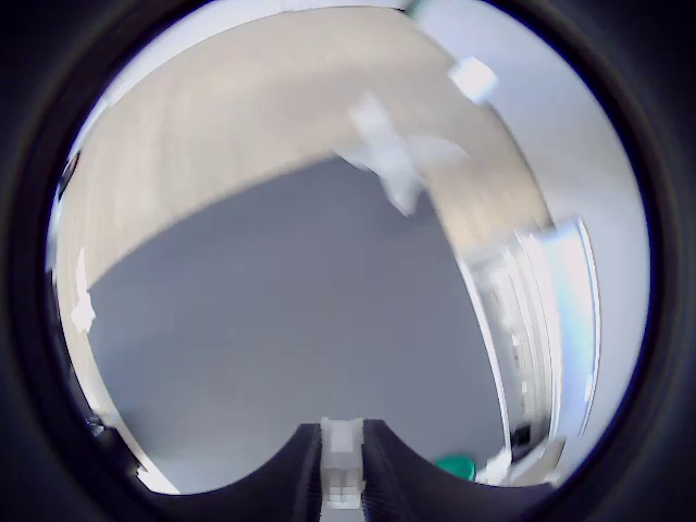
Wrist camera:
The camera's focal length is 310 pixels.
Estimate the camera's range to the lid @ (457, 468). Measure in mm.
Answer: 208 mm
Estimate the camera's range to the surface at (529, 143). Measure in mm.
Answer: 219 mm
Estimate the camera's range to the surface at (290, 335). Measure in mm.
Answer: 209 mm
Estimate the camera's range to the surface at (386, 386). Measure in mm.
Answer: 214 mm
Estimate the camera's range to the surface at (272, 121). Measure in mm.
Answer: 224 mm
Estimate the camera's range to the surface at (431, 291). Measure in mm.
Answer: 225 mm
